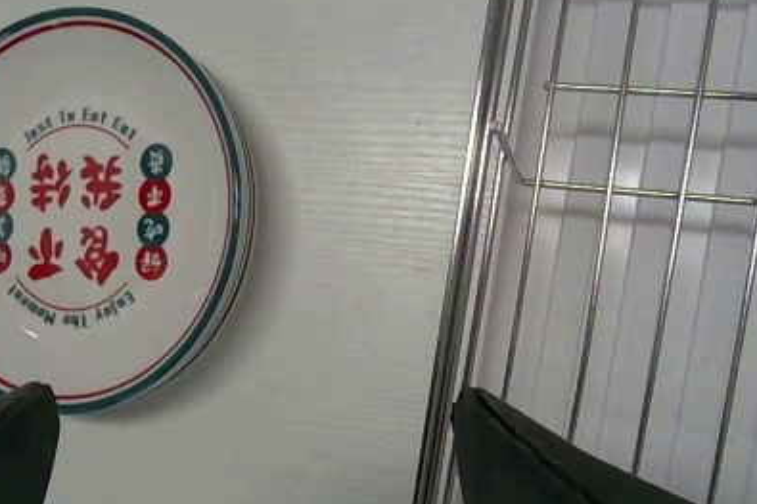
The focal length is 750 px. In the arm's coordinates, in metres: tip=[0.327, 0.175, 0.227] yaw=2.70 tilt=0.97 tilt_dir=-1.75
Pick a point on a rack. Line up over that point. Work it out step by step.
Rack: pixel (675, 267)
Where the gripper would land: (434, 374)
Gap right in the image: about 0.099 m
Gap up in the image: about 0.046 m
Image right, in the arm's axes = (cos(yaw), sin(yaw)) = (cos(2.70), sin(2.70)) = (-0.904, 0.427)
Image up, in the arm's axes = (-sin(yaw), cos(yaw)) = (-0.427, -0.904)
Move = gap right * image right + gap up * image up = 0.099 * (-0.904, 0.427) + 0.046 * (-0.427, -0.904) = (-0.109, 0.001) m
New position = tip + move = (0.327, 0.175) + (-0.109, 0.001) = (0.218, 0.176) m
Distance to move = sqrt((-0.109)^2 + 0.001^2) = 0.109 m
Lined up to begin with (within 0.02 m)? 0.109 >= 0.02, so no
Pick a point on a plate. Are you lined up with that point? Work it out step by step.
Plate: pixel (79, 200)
Where the gripper would land: (434, 374)
Gap right in the image: about -0.177 m
Gap up in the image: about 0.087 m
Image right, in the arm's axes = (cos(yaw), sin(yaw)) = (cos(2.70), sin(2.70)) = (-0.904, 0.427)
Image up, in the arm's axes = (-sin(yaw), cos(yaw)) = (-0.427, -0.904)
Move = gap right * image right + gap up * image up = -0.177 * (-0.904, 0.427) + 0.087 * (-0.427, -0.904) = (0.123, -0.154) m
New position = tip + move = (0.327, 0.175) + (0.123, -0.154) = (0.450, 0.021) m
Distance to move = sqrt(0.123^2 + (-0.154)^2) = 0.197 m
Lined up (within 0.02 m)? 0.197 >= 0.02, so no
